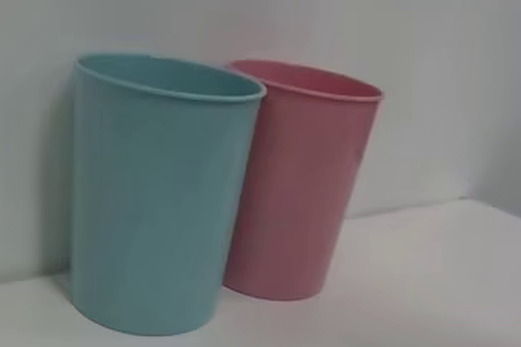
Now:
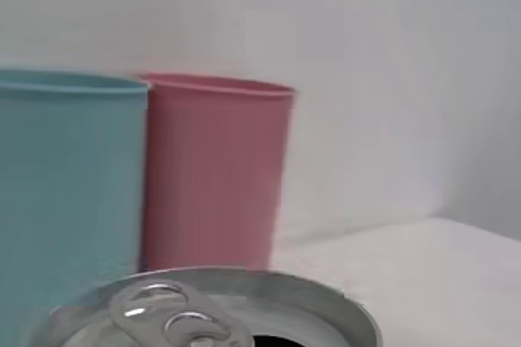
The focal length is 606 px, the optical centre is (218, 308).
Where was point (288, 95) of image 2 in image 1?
[376, 100]
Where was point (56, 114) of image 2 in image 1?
[193, 119]
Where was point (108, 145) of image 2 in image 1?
[229, 145]
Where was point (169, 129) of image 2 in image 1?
[270, 125]
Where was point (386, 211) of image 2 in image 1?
[424, 191]
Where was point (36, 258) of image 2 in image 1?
[155, 241]
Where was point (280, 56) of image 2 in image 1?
[355, 45]
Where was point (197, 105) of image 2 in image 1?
[299, 106]
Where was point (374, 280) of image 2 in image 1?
[417, 262]
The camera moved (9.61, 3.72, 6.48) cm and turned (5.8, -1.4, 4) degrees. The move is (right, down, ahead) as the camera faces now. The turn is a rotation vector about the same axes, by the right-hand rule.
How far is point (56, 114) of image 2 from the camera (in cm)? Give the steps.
Match in image 1: (193, 119)
Lens distortion: small
Corrected for the turn = (193, 119) rotated by (-5.8, 1.4, -4) degrees = (198, 186)
Shift in x = 198 - 56 = 142 px
Pixels from centre = 198 - 218 = -20 px
Depth = (focal length · move right - pixels from centre · move ahead) / shift = (606 · 9.61 - (-20) · 6.48) / 142 = (5823.66 - (-129.6)) / 142 = 5953.26 / 142 = 41.9 cm
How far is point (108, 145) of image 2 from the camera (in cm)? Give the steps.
Match in image 1: (229, 145)
Lens distortion: small
Corrected for the turn = (229, 145) rotated by (-5.8, 1.4, -4) degrees = (234, 208)
Shift in x = 234 - 108 = 126 px
Pixels from centre = 234 - 218 = 16 px
Depth = (focal length · move right - pixels from centre · move ahead) / shift = (606 · 9.61 - 16 · 6.48) / 126 = (5823.66 - 103.68) / 126 = 5719.98 / 126 = 45.4 cm
